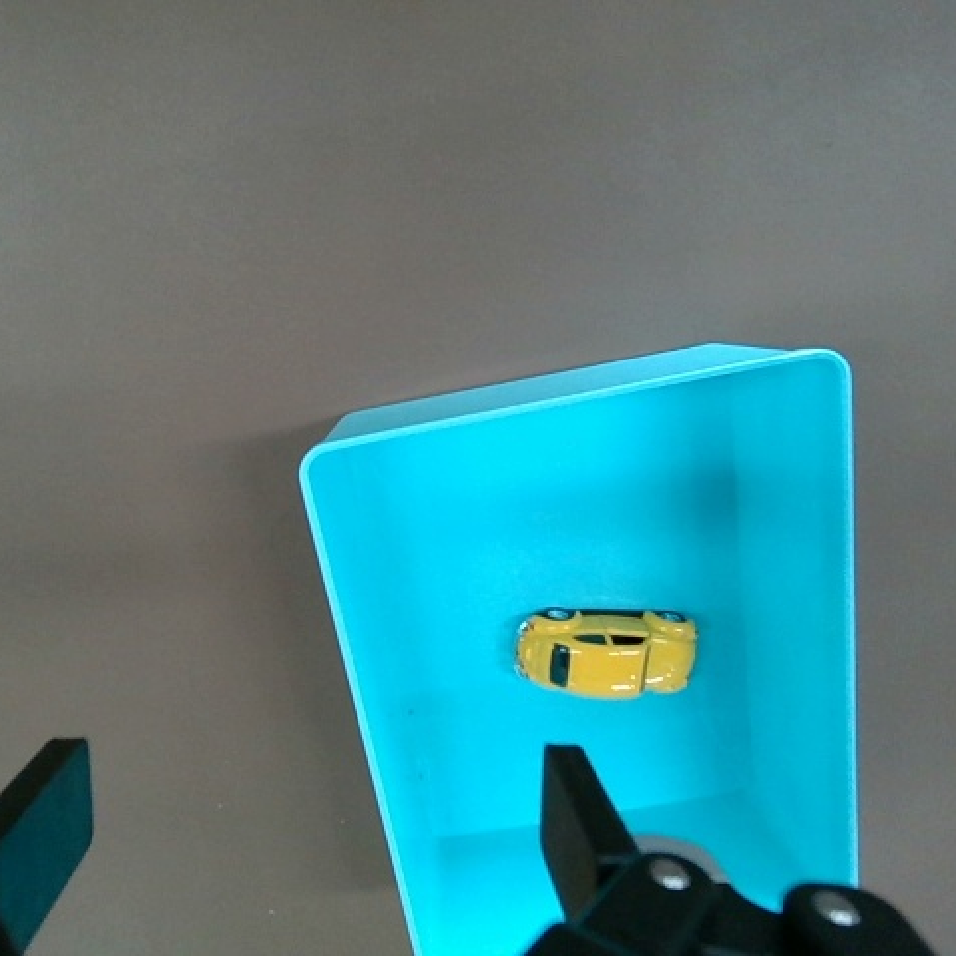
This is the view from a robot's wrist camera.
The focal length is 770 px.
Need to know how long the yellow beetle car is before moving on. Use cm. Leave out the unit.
10.3
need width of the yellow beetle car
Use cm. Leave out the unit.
5.1
